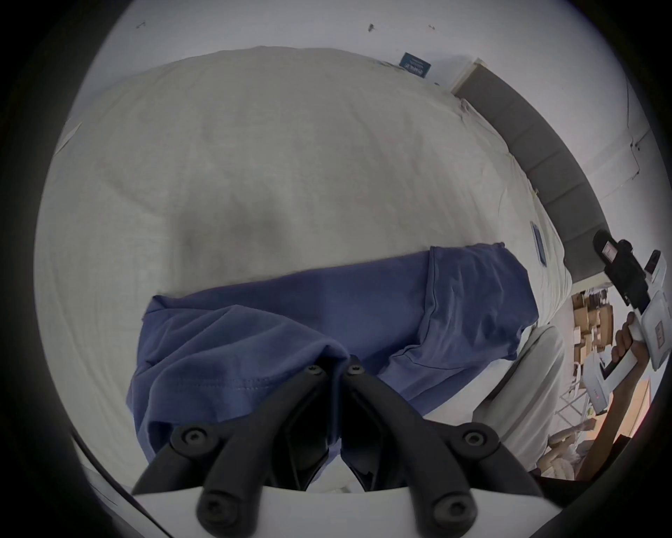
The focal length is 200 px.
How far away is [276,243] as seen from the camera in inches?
7.07

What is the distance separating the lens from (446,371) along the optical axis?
6.78 inches

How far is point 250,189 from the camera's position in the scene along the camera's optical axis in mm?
186

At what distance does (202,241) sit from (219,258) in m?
0.026

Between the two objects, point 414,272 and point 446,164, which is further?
point 446,164

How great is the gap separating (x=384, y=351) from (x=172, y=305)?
19.1 centimetres

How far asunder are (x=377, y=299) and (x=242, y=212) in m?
0.156

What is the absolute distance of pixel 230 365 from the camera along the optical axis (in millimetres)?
96

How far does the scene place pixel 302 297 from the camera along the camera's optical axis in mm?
161

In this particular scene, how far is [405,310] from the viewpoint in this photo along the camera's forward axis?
18.3 centimetres

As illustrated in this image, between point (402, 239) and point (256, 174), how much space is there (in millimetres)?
185

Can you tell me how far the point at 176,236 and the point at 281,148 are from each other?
16.1 centimetres

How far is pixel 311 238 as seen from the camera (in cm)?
19.2

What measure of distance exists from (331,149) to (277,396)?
0.275 meters

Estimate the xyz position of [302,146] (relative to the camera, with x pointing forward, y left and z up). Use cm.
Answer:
(22.5, 4.4, 16.0)

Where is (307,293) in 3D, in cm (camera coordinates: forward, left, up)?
(16.4, 2.5, -2.0)

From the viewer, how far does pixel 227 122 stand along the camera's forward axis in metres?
0.204

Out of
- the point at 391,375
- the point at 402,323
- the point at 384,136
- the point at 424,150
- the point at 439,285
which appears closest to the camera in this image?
the point at 391,375

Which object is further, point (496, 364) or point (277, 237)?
point (496, 364)

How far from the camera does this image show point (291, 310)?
0.154m

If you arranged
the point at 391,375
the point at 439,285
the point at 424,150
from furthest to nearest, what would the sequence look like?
1. the point at 424,150
2. the point at 439,285
3. the point at 391,375

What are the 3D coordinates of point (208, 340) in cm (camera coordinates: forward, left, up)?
(10.8, 8.4, -4.6)

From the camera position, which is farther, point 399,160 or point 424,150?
point 424,150
